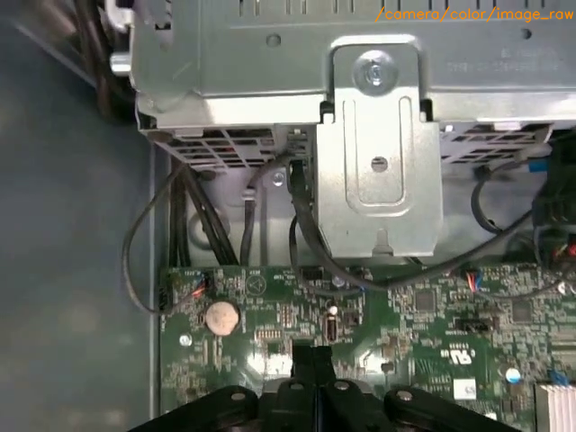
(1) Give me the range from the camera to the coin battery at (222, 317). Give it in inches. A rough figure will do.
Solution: It's about 8 in away.
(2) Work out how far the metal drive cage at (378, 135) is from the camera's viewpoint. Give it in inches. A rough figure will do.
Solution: Around 5 in.
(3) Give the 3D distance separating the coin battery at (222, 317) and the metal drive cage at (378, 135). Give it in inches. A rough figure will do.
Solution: approx 5 in
